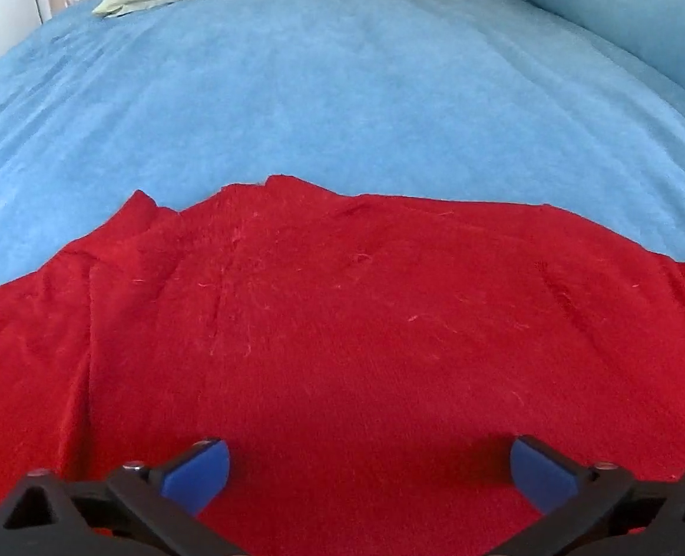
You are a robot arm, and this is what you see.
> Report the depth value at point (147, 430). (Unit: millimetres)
135
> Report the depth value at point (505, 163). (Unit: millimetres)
243
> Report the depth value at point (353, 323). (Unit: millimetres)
161
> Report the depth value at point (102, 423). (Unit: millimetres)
137
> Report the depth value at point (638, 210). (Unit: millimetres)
213
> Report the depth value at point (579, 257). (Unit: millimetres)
179
